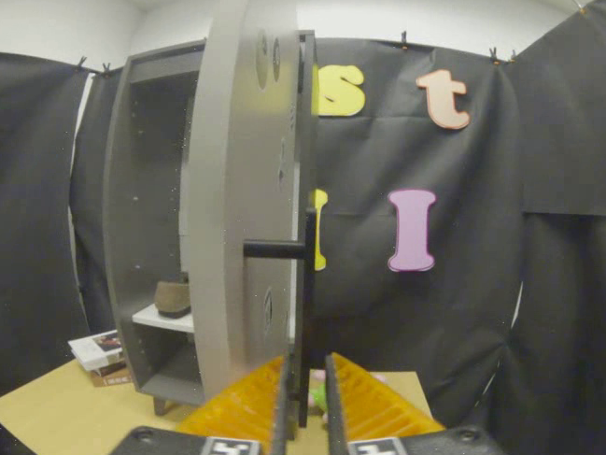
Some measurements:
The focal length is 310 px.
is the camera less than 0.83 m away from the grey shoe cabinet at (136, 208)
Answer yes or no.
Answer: Yes
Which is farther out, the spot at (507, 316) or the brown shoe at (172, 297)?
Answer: spot at (507, 316)
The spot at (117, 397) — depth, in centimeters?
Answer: 63
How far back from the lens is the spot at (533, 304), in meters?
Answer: 0.87
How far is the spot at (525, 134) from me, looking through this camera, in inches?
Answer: 35
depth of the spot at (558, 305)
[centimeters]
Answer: 74
